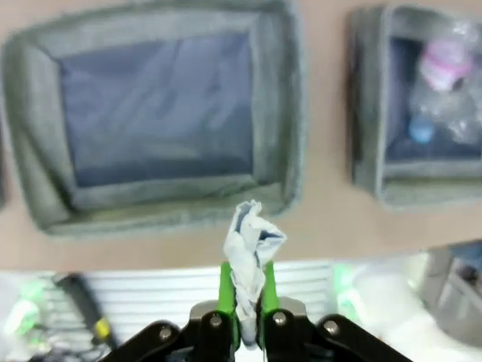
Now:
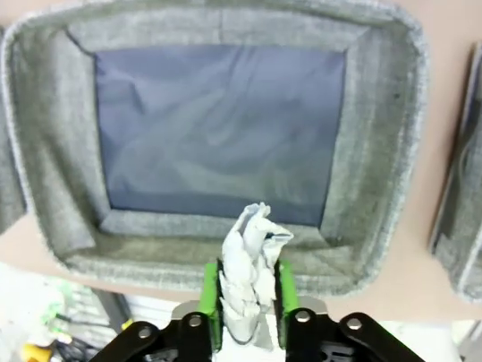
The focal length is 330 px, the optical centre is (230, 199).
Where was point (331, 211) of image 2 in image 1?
[257, 156]
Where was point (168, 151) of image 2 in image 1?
[122, 130]
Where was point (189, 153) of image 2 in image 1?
[138, 129]
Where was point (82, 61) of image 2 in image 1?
[51, 66]
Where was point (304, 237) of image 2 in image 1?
[242, 184]
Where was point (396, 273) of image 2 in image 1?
[327, 208]
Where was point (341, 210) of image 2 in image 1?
[265, 154]
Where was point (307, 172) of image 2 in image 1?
[233, 129]
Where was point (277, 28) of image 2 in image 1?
[195, 23]
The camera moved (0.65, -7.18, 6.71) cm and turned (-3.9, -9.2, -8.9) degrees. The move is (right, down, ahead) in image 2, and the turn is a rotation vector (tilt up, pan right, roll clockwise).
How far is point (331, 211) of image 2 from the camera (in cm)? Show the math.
Match in image 1: (257, 156)
Lens distortion: small
Corrected for the turn = (257, 156) rotated by (3.9, 9.2, 8.9) degrees = (320, 141)
Parallax in y = 141 - 211 = -70 px
Pixels from centre = 141 - 199 = -58 px
Depth = (focal length × move down - pixels from centre × move ahead) / parallax = (330 × (-7.18) - (-58) × 6.71) / (-70) = (-2369.4 - (-389.18)) / (-70) = -1980.22 / (-70) = 28.3 cm
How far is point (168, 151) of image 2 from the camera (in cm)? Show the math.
Match in image 1: (122, 130)
Lens distortion: too large to triangulate
Depth ≈ 28.7 cm
